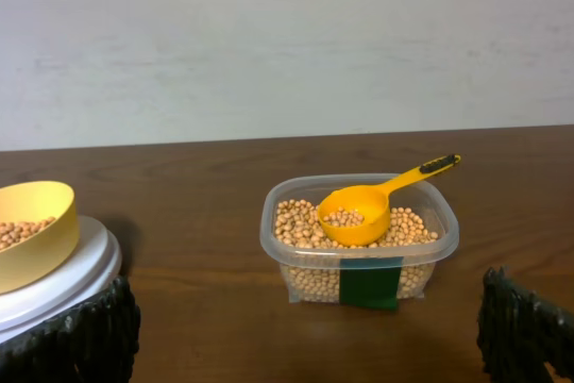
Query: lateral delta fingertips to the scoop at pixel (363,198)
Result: right: 5.3 cm
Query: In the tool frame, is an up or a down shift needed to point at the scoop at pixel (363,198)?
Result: down
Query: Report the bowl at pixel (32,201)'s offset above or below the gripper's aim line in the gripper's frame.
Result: down: 7.7 cm
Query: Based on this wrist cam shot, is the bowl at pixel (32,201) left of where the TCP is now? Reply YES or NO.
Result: YES
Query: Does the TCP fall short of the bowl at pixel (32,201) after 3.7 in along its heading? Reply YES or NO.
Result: YES
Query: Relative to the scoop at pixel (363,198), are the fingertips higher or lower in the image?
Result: lower
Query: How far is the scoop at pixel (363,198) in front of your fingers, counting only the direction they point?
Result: 20.8 cm
